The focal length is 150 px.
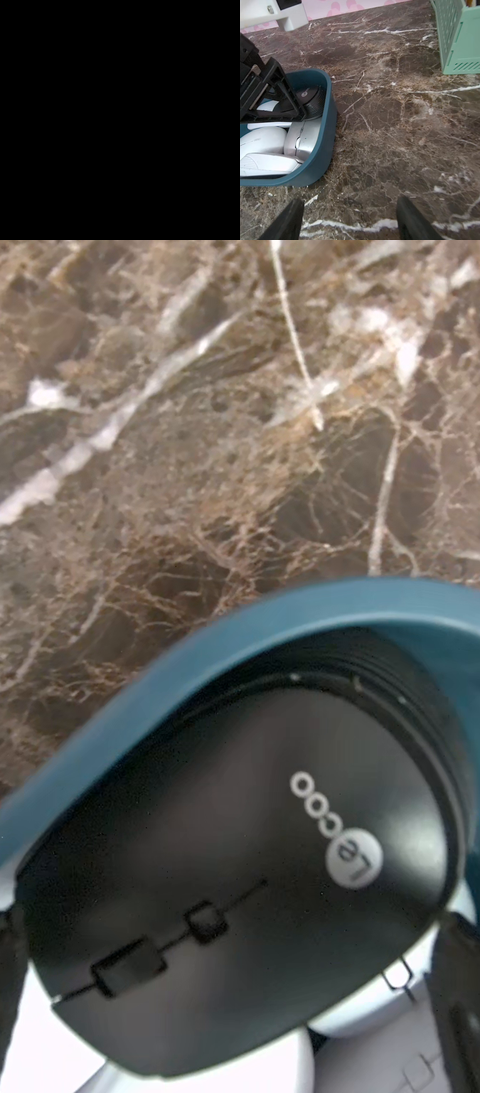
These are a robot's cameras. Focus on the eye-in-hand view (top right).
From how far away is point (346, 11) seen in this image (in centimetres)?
49.3

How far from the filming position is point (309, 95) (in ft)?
0.671

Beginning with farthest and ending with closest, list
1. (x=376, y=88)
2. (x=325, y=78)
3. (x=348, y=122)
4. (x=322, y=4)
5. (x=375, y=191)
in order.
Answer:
(x=322, y=4), (x=376, y=88), (x=348, y=122), (x=325, y=78), (x=375, y=191)

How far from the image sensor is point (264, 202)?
0.194 m

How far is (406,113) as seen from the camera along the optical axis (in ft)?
0.751

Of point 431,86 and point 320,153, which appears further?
point 431,86

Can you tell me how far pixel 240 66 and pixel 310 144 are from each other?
0.114 m

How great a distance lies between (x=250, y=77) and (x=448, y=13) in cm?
29.5

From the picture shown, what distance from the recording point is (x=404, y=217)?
0.085 meters

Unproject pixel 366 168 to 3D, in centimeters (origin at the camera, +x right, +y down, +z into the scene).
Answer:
(0.9, 6.0, 19.6)

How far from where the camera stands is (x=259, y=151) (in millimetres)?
200

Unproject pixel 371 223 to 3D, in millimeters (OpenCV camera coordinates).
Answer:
(12, 107, 163)

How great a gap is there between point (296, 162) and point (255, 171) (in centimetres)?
4.7

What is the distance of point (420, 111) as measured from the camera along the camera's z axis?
0.227 metres

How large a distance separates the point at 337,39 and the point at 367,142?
0.296 metres

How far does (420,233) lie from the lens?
0.219 feet

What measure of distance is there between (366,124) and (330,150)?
7.0cm

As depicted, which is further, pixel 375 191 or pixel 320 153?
pixel 375 191

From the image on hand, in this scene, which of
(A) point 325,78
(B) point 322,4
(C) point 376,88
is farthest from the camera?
(B) point 322,4

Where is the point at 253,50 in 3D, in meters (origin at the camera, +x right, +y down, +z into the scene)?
(-0.104, -0.063, 0.135)

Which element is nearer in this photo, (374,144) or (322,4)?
(374,144)

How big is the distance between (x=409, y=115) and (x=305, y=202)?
0.610ft

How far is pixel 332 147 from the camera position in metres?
0.196
